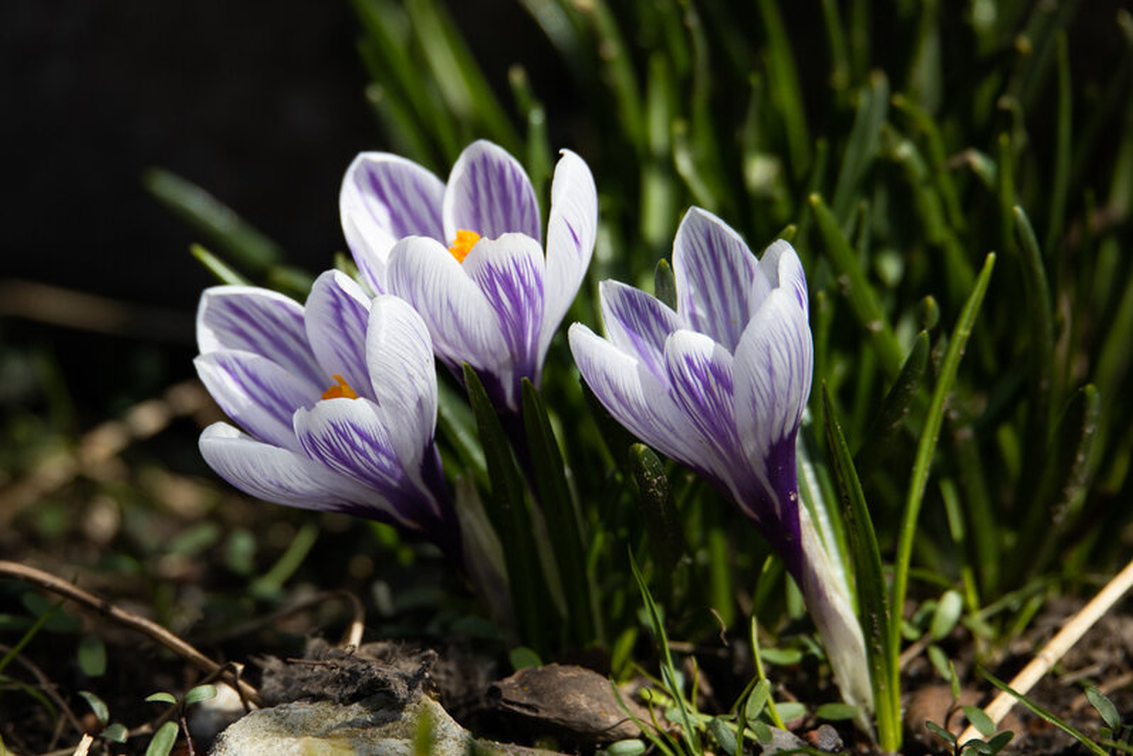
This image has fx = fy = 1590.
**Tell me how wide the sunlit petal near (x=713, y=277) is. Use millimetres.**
It's about 15 millimetres across.

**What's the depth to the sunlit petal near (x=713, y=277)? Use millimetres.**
That's 309 millimetres.

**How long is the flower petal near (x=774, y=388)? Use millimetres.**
Looks like 39 millimetres.

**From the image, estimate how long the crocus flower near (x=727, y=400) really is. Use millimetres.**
Looks like 97 millimetres.

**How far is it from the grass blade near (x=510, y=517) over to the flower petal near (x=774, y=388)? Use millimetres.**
70 millimetres

